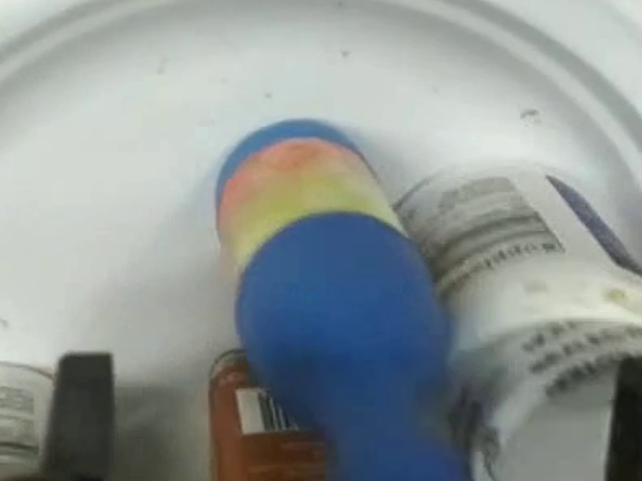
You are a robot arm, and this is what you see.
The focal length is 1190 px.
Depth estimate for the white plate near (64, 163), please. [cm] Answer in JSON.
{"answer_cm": 23.8}
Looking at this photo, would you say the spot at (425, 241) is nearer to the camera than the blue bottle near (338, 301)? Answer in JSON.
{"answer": false}
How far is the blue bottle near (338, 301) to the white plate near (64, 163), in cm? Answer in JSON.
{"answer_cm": 8.2}
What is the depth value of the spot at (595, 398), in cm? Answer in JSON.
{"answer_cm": 18.4}
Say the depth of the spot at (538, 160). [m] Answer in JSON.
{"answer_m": 0.254}
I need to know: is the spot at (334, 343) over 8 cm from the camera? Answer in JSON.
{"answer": true}
